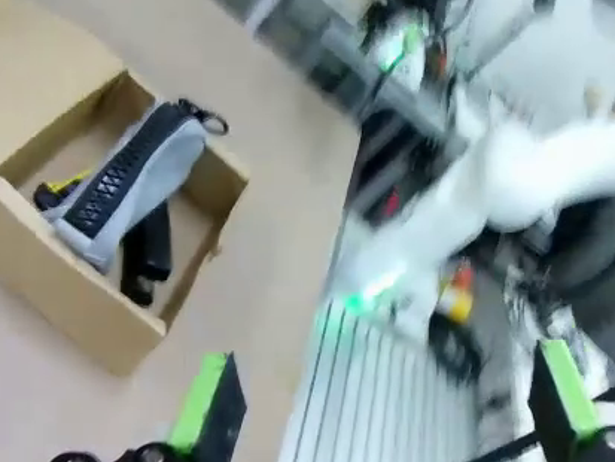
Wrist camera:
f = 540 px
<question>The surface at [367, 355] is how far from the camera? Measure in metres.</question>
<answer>0.884 metres</answer>
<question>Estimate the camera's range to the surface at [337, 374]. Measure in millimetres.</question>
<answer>810 millimetres</answer>
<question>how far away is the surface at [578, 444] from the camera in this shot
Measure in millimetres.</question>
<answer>94 millimetres</answer>
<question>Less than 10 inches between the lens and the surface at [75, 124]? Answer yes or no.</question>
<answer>No</answer>
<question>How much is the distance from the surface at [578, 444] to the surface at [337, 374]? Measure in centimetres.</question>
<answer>73.7 centimetres</answer>
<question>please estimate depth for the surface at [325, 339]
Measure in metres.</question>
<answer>0.841 metres</answer>
